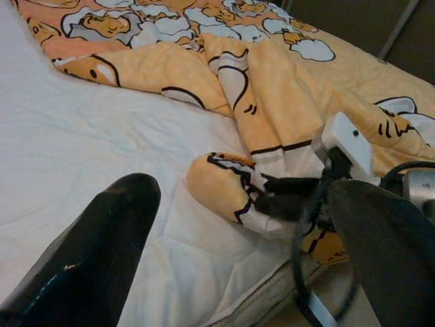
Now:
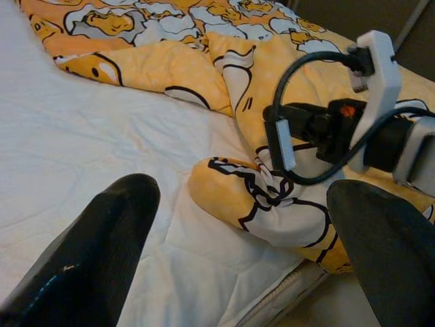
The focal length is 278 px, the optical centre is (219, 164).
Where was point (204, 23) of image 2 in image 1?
[199, 24]
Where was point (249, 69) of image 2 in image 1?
[244, 71]
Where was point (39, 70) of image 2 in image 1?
[38, 72]
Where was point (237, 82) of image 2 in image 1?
[233, 83]
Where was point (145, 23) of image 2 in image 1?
[140, 25]
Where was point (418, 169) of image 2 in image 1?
moved
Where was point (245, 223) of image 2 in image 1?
[240, 216]
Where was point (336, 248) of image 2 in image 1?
[326, 238]
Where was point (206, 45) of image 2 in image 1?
[201, 46]
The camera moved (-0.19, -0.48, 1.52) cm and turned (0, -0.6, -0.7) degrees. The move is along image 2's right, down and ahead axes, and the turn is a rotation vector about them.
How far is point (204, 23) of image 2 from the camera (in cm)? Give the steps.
Same point in image 1: (199, 24)
Lens distortion: small
Without the rotation = (199, 24) rotated by (0, 0.6, 0.7) degrees = (204, 24)
Parallax in y = 24 - 23 = 1 px, too small to triangulate
Depth by eye ≈ 71.3 cm
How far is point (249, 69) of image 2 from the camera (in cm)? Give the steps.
Same point in image 1: (244, 71)
Lens distortion: small
Without the rotation = (244, 71) rotated by (0, 0.6, 0.7) degrees = (248, 71)
Parallax in y = 71 - 69 = 2 px, too small to triangulate
Depth by eye ≈ 43.4 cm
